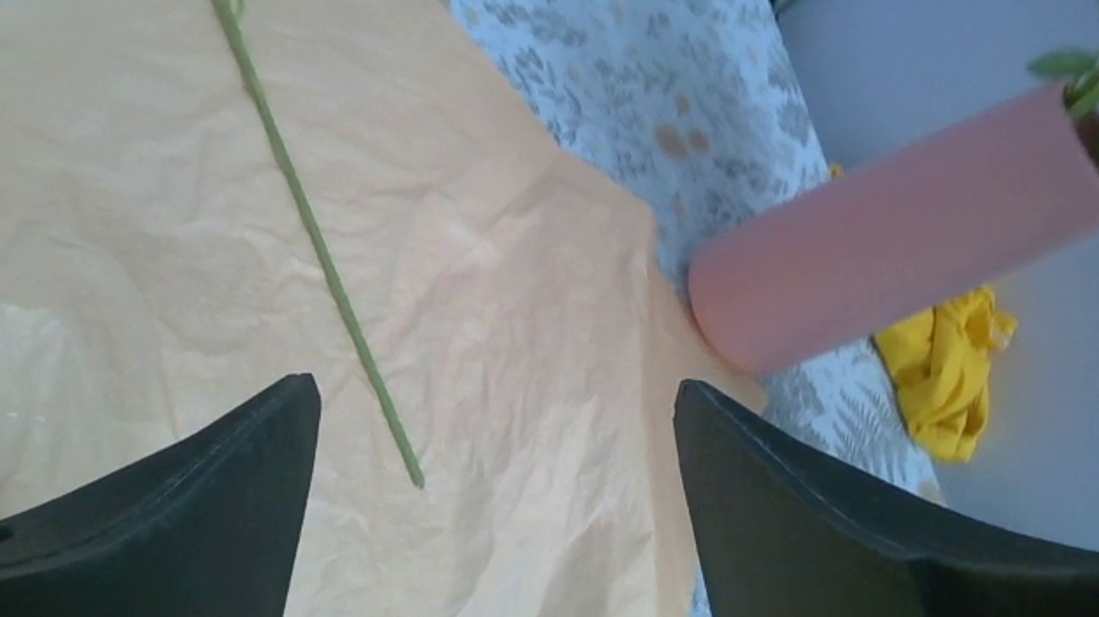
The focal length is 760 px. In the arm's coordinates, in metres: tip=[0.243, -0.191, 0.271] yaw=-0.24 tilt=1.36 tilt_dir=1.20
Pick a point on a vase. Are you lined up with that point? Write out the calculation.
Vase: pixel (1012, 184)
Spot straight below the gripper: (202, 549)
Offset right in the image ≈ 0.352 m
Offset up in the image ≈ 0.196 m
Image right, in the arm's axes = (cos(yaw), sin(yaw)) = (cos(-0.24), sin(-0.24)) = (0.971, -0.238)
Image up, in the arm's axes = (-sin(yaw), cos(yaw)) = (0.238, 0.971)
Move = offset right × image right + offset up × image up = 0.352 × (0.971, -0.238) + 0.196 × (0.238, 0.971) = (0.388, 0.107) m
Target = tip + move = (0.243, -0.191) + (0.388, 0.107) = (0.631, -0.084) m
Distance to move = √(0.388² + 0.107²) = 0.402 m
Lined up (within 0.02 m)? 0.402 ≥ 0.02, so no
